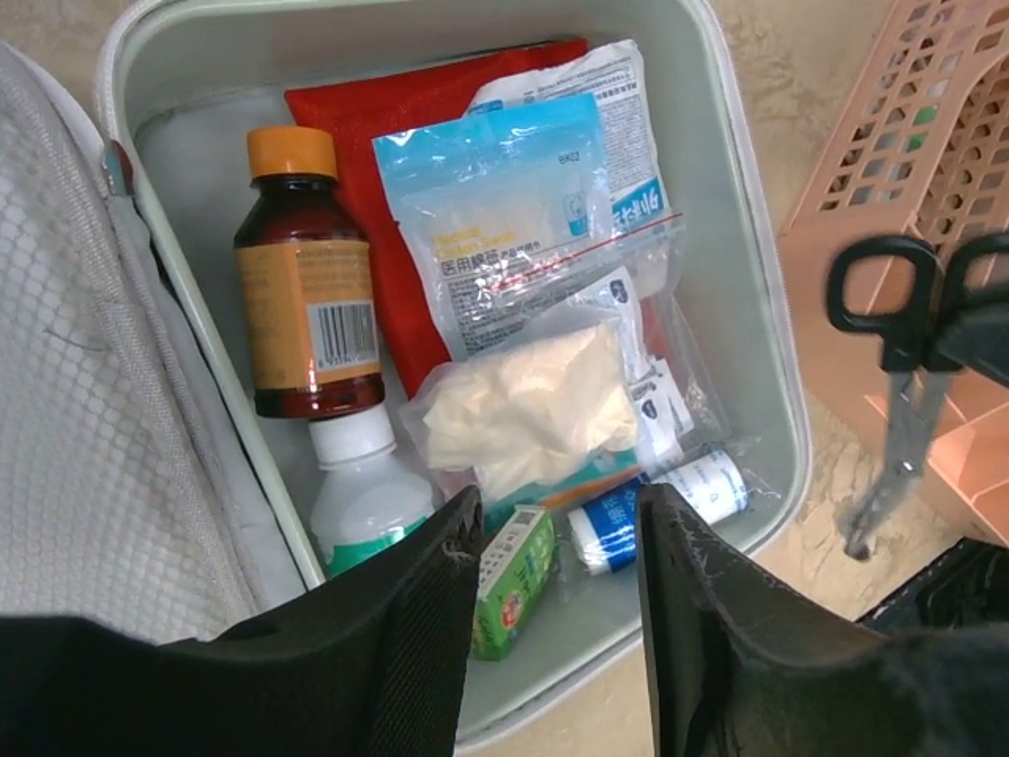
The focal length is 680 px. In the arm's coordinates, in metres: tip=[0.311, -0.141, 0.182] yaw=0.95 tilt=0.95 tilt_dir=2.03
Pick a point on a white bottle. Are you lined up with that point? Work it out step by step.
White bottle: at (377, 500)
Going straight down, the gripper lands at: (395, 441)
Gap right in the picture: about -0.008 m
Gap up in the picture: about -0.021 m
Picture right, in the arm's axes = (cos(yaw), sin(yaw)) = (cos(0.95), sin(0.95)) = (0.582, 0.813)
Picture up, in the arm's axes = (-sin(yaw), cos(yaw)) = (-0.813, 0.582)
Move = gap right * picture right + gap up * picture up = -0.008 * (0.582, 0.813) + (-0.021) * (-0.813, 0.582) = (0.012, -0.019) m
New position = tip + move = (0.311, -0.141) + (0.012, -0.019) = (0.323, -0.160) m
Distance to move = sqrt(0.012^2 + (-0.019)^2) = 0.022 m
Lined up (within 0.02 m)? 0.022 >= 0.02, so no
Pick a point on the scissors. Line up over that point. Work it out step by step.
Scissors: at (905, 327)
Going straight down, the gripper lands at: (395, 441)
Gap right in the picture: about 0.111 m
Gap up in the picture: about 0.040 m
Picture right, in the arm's axes = (cos(yaw), sin(yaw)) = (cos(0.95), sin(0.95)) = (0.582, 0.813)
Picture up, in the arm's axes = (-sin(yaw), cos(yaw)) = (-0.813, 0.582)
Move = gap right * picture right + gap up * picture up = 0.111 * (0.582, 0.813) + 0.040 * (-0.813, 0.582) = (0.032, 0.114) m
New position = tip + move = (0.311, -0.141) + (0.032, 0.114) = (0.343, -0.027) m
Distance to move = sqrt(0.032^2 + 0.114^2) = 0.118 m
Lined up already (within 0.02 m)? 0.118 >= 0.02, so no
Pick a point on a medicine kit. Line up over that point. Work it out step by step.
Medicine kit: at (153, 492)
Going straight down, the gripper lands at: (395, 441)
Gap right in the picture: about -0.078 m
Gap up in the picture: about -0.003 m
Picture right, in the arm's axes = (cos(yaw), sin(yaw)) = (cos(0.95), sin(0.95)) = (0.582, 0.813)
Picture up, in the arm's axes = (-sin(yaw), cos(yaw)) = (-0.813, 0.582)
Move = gap right * picture right + gap up * picture up = -0.078 * (0.582, 0.813) + (-0.003) * (-0.813, 0.582) = (-0.043, -0.065) m
New position = tip + move = (0.311, -0.141) + (-0.043, -0.065) = (0.268, -0.206) m
Distance to move = sqrt((-0.043)^2 + (-0.065)^2) = 0.078 m
Lined up already (within 0.02 m)? 0.078 >= 0.02, so no
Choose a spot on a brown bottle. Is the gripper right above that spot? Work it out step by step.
Brown bottle: at (303, 251)
Going straight down, the gripper lands at: (395, 441)
Gap right in the picture: about -0.034 m
Gap up in the picture: about 0.067 m
Picture right, in the arm's axes = (cos(yaw), sin(yaw)) = (cos(0.95), sin(0.95)) = (0.582, 0.813)
Picture up, in the arm's axes = (-sin(yaw), cos(yaw)) = (-0.813, 0.582)
Move = gap right * picture right + gap up * picture up = -0.034 * (0.582, 0.813) + 0.067 * (-0.813, 0.582) = (-0.074, 0.011) m
New position = tip + move = (0.311, -0.141) + (-0.074, 0.011) = (0.237, -0.130) m
Distance to move = sqrt((-0.074)^2 + 0.011^2) = 0.075 m
Lined up (within 0.02 m)? 0.075 >= 0.02, so no
